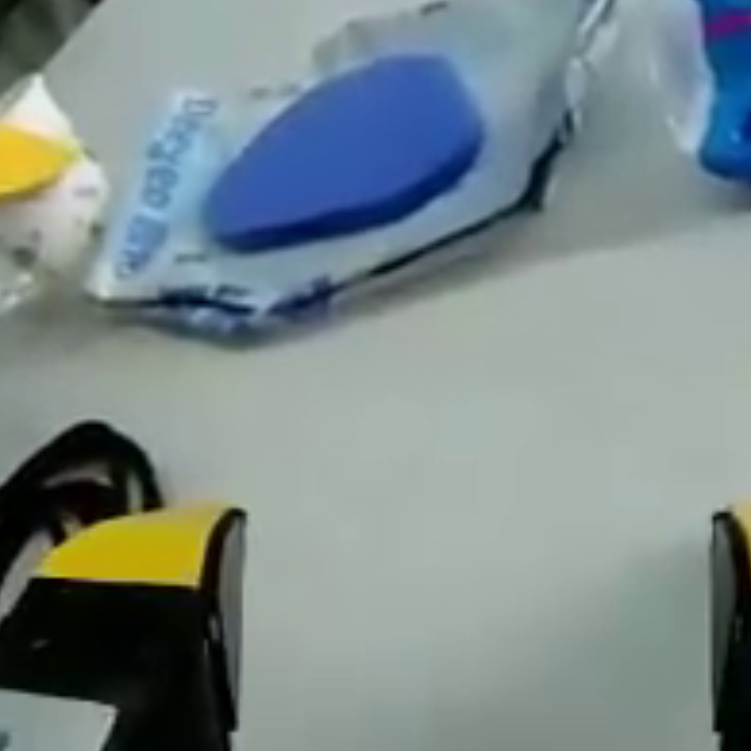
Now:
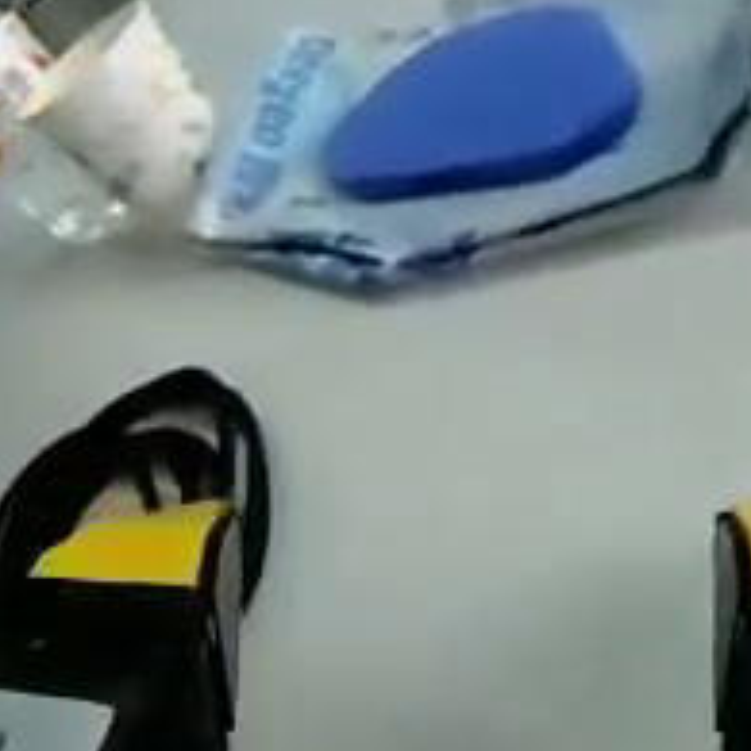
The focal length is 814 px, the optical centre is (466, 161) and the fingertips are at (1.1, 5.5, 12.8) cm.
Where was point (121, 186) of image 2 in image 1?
[26, 255]
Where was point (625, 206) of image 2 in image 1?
[462, 241]
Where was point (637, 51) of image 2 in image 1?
[481, 92]
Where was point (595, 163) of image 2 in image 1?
[438, 202]
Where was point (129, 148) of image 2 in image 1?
[31, 217]
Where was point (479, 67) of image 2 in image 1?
[341, 117]
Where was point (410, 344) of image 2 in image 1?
[282, 387]
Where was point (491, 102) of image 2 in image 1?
[351, 150]
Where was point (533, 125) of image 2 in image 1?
[387, 169]
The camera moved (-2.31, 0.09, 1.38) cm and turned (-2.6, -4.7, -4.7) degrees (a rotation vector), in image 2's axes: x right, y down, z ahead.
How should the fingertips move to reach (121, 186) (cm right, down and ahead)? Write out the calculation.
Same point in image 1: (26, 255)
Lens distortion: too large to triangulate
Estimated depth ≈ 29.7 cm
Right of the camera ≈ -13.4 cm
Down from the camera ≈ 1.0 cm
Offset = (right, down, depth) - fingertips = (-13.4, 1.0, 29.7) - (1.1, 5.5, 12.8) = (-14.5, -4.5, 16.9) cm
Between the fingers? no
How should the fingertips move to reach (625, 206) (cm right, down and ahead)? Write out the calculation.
Same point in image 1: (462, 241)
Lens distortion: small
Without the rotation = (462, 241) rotated by (2.6, 4.7, 4.7) degrees = (524, 206)
Parallax in x = 524 - 625 = -101 px
Pixels from centre = 524 - 466 = 58 px
Depth = (focal length * move right - pixels from centre * move ahead) / parallax = (814 * (-2.31) - 58 * 1.38) / (-101) = (-1880.34 - 80.04) / (-101) = -1960.38 / (-101) = 19.4 cm
Right of the camera = (x - centre x) * depth / focal length = (625 - 466) * 19.4 / 814 = 3.8 cm
Down from the camera = (y - centre y) * depth / focal length = (206 - 161) * 19.4 / 814 = 1.1 cm
Offset = (right, down, depth) - fingertips = (3.8, 1.1, 19.4) - (1.1, 5.5, 12.8) = (2.7, -4.4, 6.6) cm
Between the fingers? no
